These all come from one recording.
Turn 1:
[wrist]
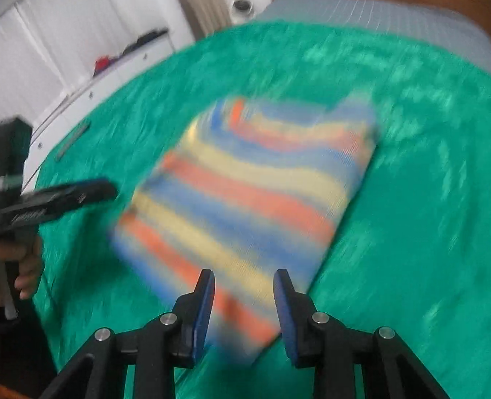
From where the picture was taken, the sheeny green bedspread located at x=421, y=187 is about 15.8 centimeters away.
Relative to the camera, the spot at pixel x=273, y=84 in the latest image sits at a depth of 33.7 centimeters.
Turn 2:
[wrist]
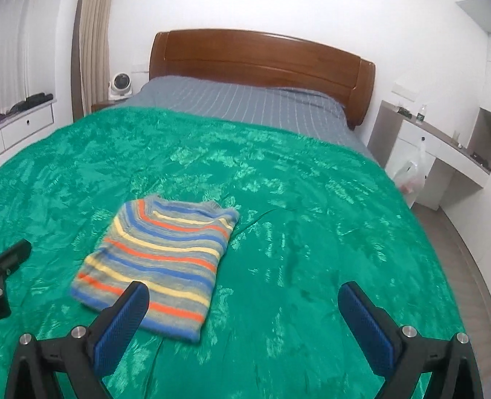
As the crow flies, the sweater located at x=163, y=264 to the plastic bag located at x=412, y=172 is 161.8 centimeters.
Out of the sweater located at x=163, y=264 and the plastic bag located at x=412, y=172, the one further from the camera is the plastic bag.
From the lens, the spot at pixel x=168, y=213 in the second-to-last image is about 18.8 centimeters away.
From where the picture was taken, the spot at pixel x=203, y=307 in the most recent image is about 24.3 centimeters away.
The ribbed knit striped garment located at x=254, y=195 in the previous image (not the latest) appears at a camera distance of 17.6 centimeters.
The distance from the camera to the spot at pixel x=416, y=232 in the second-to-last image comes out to 13.8 centimeters.
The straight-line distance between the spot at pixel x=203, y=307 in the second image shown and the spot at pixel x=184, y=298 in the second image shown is 2.6 centimeters.
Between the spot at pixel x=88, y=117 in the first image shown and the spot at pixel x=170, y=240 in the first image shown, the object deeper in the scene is the spot at pixel x=88, y=117 in the first image shown.
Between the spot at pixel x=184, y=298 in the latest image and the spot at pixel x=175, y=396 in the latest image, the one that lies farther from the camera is the spot at pixel x=184, y=298 in the latest image.
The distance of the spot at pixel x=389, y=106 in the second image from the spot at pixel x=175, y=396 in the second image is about 205.4 centimeters.
